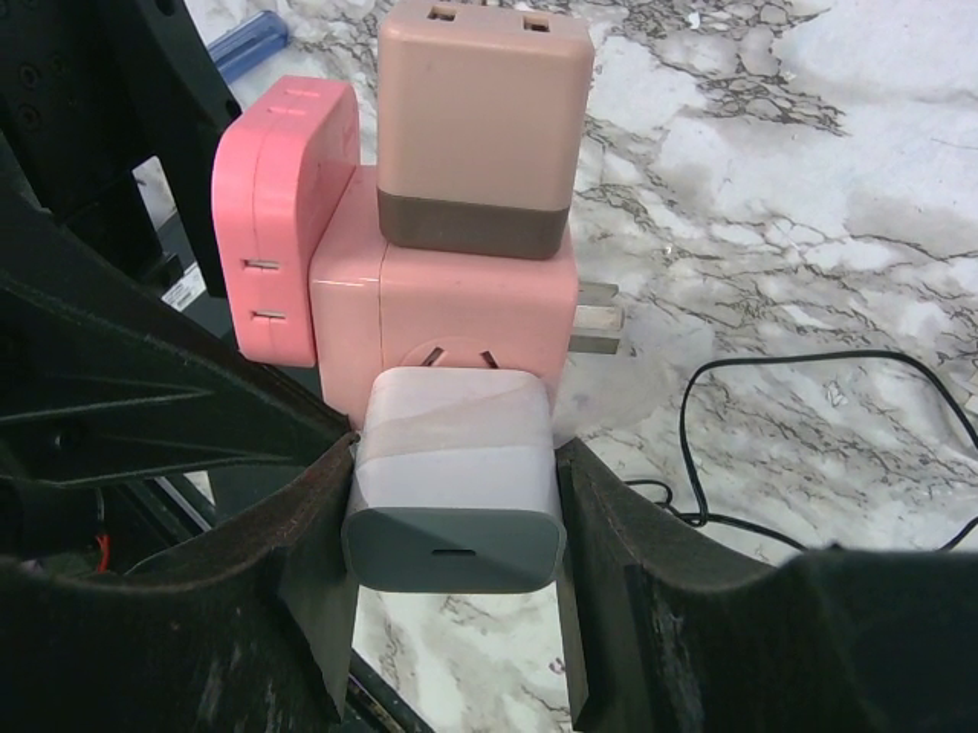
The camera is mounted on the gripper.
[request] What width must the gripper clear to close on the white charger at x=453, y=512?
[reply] Probably around 3.8 cm.
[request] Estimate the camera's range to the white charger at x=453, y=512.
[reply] The camera is 10.7 cm from the white charger at x=453, y=512.
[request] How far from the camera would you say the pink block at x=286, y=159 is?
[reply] Looks like 11.4 cm.
